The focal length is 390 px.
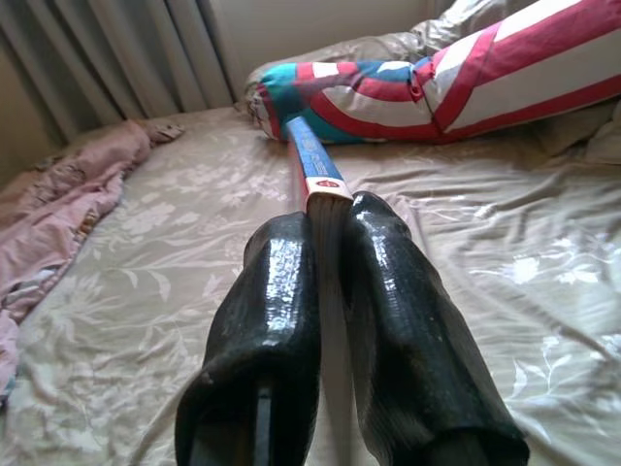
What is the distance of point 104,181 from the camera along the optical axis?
99.6 centimetres

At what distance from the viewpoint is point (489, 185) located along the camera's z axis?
749 millimetres

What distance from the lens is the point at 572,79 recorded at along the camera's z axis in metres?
0.691

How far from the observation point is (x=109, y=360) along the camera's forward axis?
0.571 metres

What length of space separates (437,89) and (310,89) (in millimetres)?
303

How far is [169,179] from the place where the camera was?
3.357 ft

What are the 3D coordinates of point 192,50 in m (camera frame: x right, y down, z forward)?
(-0.404, -0.623, 1.343)

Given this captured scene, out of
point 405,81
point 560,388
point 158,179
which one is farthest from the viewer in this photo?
point 158,179

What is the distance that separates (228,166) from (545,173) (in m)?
0.736

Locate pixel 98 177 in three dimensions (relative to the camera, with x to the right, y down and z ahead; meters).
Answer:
(-0.548, -0.136, 1.005)

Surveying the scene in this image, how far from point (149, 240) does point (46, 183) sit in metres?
0.372

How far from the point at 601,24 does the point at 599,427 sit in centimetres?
62.4

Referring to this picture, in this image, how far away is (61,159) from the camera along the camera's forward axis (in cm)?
104.4

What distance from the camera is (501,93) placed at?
0.764m

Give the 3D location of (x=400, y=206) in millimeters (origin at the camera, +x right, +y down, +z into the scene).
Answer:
(178, -44, 746)

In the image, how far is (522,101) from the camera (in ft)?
2.473

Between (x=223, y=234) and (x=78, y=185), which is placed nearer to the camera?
(x=223, y=234)

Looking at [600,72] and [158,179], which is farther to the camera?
[158,179]

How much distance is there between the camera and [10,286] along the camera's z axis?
26.62 inches

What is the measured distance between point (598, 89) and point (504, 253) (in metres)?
0.371

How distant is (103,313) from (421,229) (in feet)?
1.867

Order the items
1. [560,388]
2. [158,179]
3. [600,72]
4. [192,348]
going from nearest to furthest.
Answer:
[560,388], [192,348], [600,72], [158,179]

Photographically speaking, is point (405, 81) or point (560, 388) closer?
point (560, 388)
